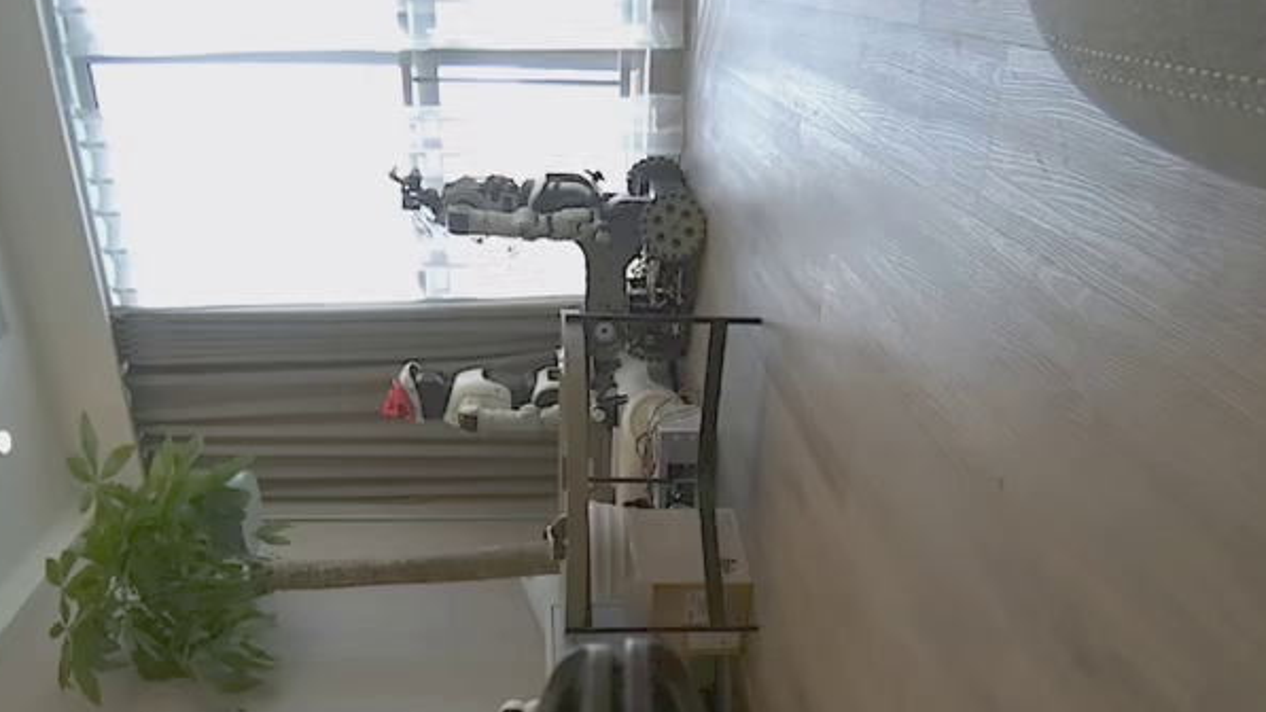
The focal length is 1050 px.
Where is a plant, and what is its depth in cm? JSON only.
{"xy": [157, 575], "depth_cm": 374.3}
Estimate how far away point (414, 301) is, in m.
3.957
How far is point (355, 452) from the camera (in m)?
4.196
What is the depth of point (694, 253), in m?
3.212
